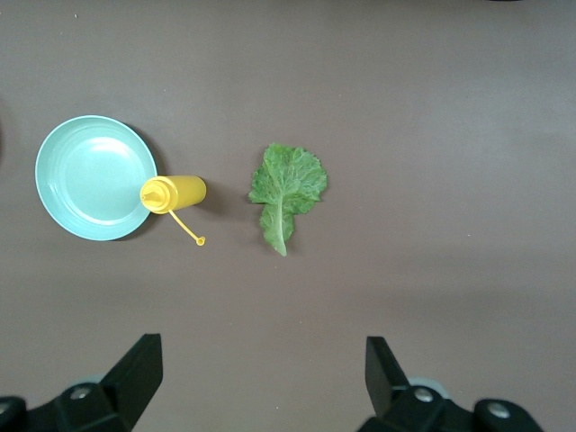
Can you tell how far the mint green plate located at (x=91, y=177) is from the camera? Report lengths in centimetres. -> 56.8 cm
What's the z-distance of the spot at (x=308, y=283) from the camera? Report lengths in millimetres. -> 590 mm
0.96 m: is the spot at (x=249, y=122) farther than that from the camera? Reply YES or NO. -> NO
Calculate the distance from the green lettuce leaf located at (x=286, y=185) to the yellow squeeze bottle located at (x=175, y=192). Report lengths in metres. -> 0.177 m
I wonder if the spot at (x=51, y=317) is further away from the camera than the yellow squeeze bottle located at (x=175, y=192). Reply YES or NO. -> YES
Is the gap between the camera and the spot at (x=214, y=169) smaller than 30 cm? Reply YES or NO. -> NO
